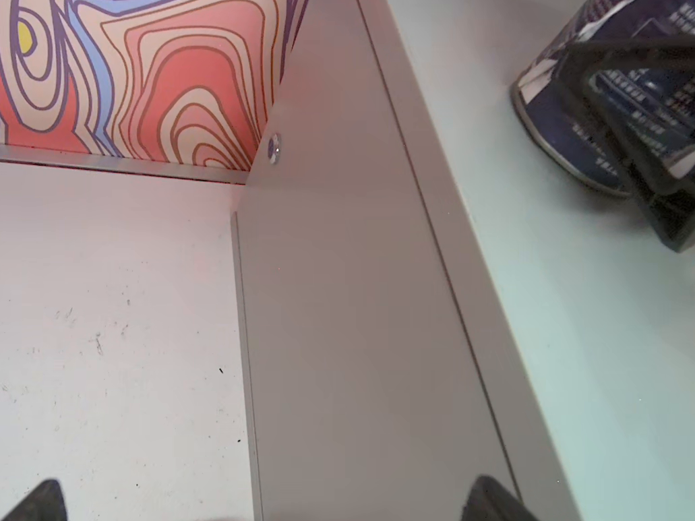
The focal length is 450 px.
Q1. distance from camera to pixel (511, 343)?
A: 10.8 cm
B: 16.0 cm
C: 7.2 cm
D: 4.9 cm
A1. B

Q2. How far into the scene is pixel (450, 474), counting from the camera?
A: 10.2 cm
B: 18.4 cm
A2. B

Q3. What distance separates pixel (233, 44) from the camera?
A: 28.2 cm
B: 47.3 cm
A3. B

Q4. Estimate, in the real 3D scene, the distance from pixel (243, 464) to pixel (233, 44).
A: 15.0 cm
B: 9.1 cm
C: 40.6 cm
D: 24.7 cm
A4. C

Q5. Which is closer to where the photo was taken from, pixel (584, 238) or pixel (596, 461)?
A: pixel (596, 461)
B: pixel (584, 238)
A5. A

